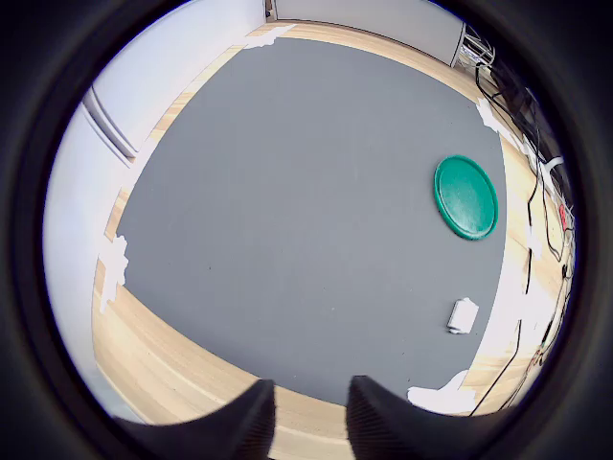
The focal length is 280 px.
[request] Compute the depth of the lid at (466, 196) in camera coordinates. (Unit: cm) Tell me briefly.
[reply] About 21.0 centimetres.
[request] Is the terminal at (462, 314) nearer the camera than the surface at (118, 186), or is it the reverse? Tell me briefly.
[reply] The nearer one is the terminal at (462, 314).
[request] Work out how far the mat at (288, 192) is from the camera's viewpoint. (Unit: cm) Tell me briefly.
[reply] 21.8 centimetres, roughly.
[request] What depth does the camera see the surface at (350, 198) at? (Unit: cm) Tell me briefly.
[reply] The camera is 21.5 centimetres from the surface at (350, 198).
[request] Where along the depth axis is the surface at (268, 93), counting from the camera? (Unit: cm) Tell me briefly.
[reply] Estimated at 24.8 centimetres.
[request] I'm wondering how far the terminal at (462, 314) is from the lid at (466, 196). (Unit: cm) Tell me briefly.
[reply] Approximately 11.0 centimetres.
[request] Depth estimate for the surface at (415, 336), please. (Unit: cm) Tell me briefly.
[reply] Estimated at 18.7 centimetres.
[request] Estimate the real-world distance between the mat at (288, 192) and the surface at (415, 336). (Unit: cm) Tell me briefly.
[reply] My estimate is 15.7 centimetres.
